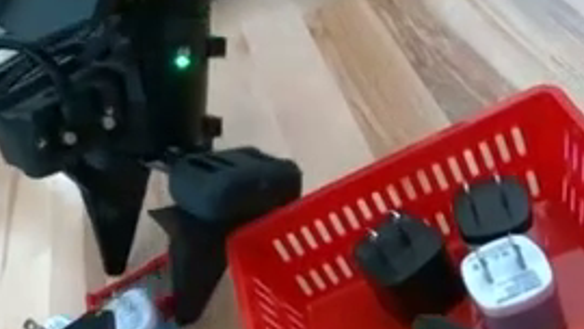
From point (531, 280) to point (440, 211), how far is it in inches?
2.47

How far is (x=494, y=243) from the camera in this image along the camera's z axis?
287 millimetres

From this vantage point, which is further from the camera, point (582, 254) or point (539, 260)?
point (582, 254)

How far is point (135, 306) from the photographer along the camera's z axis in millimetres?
344

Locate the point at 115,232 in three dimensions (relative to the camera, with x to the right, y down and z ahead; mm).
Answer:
(-105, 41, 408)

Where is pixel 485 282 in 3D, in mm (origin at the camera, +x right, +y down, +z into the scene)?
(72, 45, 276)

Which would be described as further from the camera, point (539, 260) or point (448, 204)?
point (448, 204)

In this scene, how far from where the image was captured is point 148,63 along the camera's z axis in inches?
12.98

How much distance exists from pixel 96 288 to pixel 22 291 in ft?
0.219

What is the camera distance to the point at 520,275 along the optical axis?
272 millimetres

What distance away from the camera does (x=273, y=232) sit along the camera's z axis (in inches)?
12.46

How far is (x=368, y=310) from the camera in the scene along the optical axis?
33.1 cm

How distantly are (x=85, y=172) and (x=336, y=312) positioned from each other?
16.4 centimetres

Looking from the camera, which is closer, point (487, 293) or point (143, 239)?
point (487, 293)

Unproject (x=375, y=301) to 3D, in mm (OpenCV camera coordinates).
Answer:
(38, 64, 331)

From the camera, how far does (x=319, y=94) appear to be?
464mm

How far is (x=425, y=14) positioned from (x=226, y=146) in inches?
6.00

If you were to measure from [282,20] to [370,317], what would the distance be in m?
0.283

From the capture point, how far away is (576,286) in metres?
0.299

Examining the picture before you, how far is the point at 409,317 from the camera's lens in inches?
12.04

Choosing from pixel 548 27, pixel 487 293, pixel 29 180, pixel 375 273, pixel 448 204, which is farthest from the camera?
pixel 29 180

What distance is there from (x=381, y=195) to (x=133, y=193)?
0.164 metres

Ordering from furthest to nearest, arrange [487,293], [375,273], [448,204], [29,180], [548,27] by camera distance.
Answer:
[29,180] > [548,27] > [448,204] > [375,273] > [487,293]
